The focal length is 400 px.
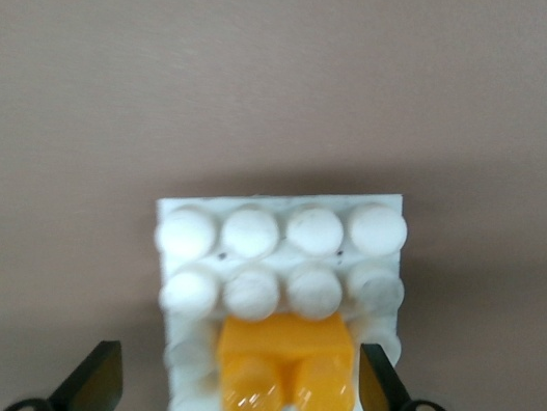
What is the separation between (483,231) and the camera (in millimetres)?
228

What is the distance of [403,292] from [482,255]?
5.5 centimetres

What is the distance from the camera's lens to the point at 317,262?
214 mm

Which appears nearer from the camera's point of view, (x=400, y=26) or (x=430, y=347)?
(x=400, y=26)

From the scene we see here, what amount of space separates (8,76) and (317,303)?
19.6 cm

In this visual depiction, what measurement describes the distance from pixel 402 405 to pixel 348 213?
113 millimetres

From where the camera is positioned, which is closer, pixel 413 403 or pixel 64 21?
pixel 413 403

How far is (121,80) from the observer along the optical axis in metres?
0.20

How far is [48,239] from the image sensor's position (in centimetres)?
21.7

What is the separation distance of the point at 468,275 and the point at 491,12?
0.14m

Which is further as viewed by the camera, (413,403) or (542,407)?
(542,407)

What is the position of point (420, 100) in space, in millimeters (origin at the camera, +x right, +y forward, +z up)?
(78, 212, 56)

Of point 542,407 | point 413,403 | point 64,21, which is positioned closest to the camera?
point 413,403

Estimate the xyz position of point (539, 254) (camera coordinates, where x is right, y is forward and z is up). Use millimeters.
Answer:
(153, 232, -28)

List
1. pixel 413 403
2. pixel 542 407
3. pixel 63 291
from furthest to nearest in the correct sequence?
pixel 542 407
pixel 63 291
pixel 413 403

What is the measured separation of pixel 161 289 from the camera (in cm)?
22.7

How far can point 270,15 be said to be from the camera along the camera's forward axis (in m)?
0.20

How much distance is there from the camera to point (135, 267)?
22.3cm

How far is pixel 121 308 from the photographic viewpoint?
0.746 feet

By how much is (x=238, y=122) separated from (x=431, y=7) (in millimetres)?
115

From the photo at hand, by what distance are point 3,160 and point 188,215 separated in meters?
0.10

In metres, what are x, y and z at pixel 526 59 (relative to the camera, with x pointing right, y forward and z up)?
(0.133, 0.210, 0.077)

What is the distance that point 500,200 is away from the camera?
0.22 m
